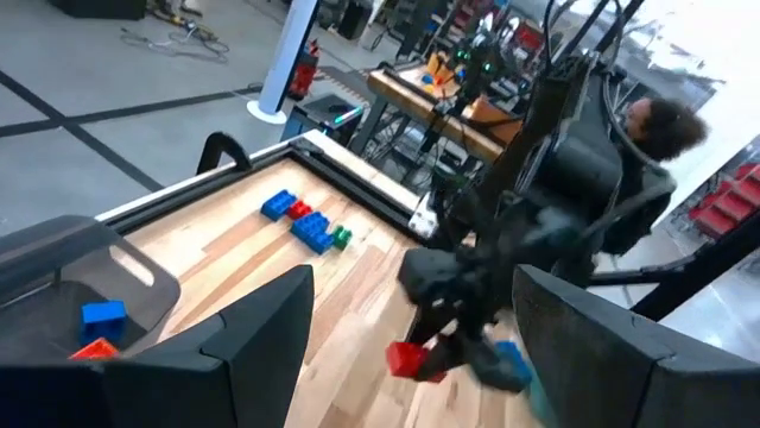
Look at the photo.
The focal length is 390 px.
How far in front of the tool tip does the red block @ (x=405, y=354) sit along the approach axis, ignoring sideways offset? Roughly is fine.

225 mm.

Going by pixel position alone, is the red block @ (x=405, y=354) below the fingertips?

Yes.

